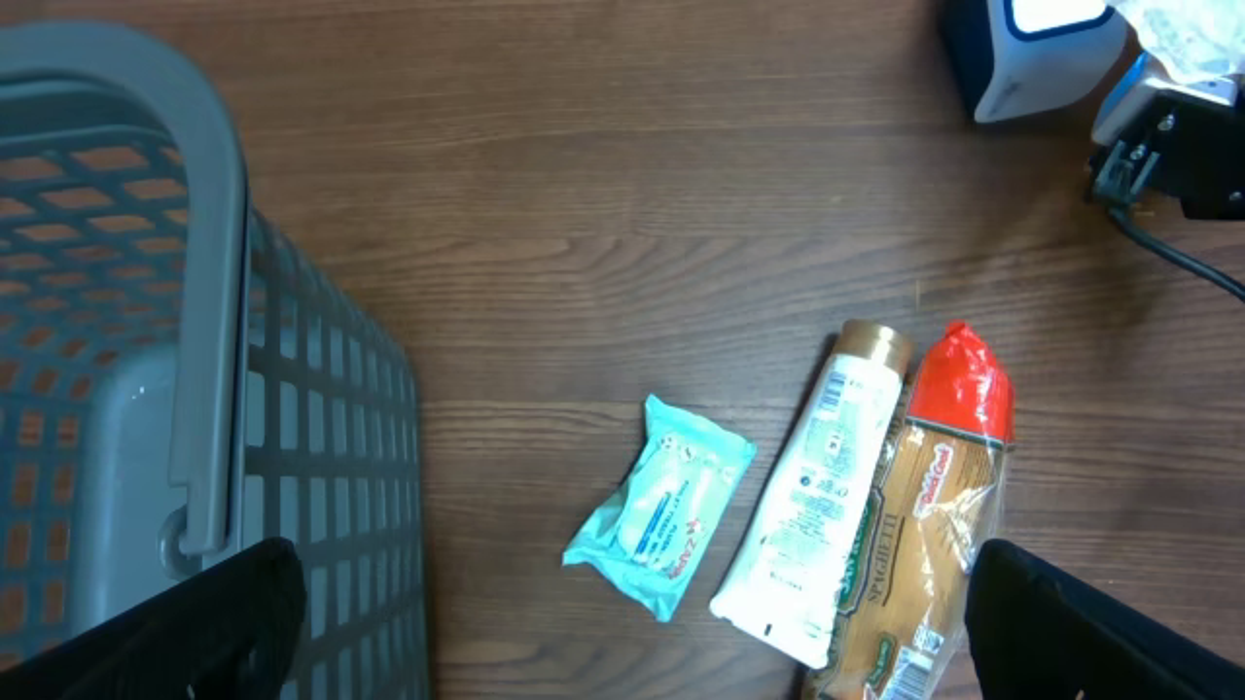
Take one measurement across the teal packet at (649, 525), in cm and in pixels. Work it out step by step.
Real span ≈ 12.2 cm
Endpoints: (617, 586), (706, 420)
Apparent span = √((706 − 617)² + (586 − 420)²) = 188 px
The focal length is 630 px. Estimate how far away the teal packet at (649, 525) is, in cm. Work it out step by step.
Distance = focal length × real span ÷ apparent span = 630 × 12.2 ÷ 188 = 40.9 cm
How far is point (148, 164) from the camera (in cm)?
25.3
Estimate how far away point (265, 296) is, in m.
0.229
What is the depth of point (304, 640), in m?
0.081
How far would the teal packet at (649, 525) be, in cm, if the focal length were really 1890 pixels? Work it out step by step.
Distance = focal length × real span ÷ apparent span = 1890 × 12.2 ÷ 188 = 122.6 cm
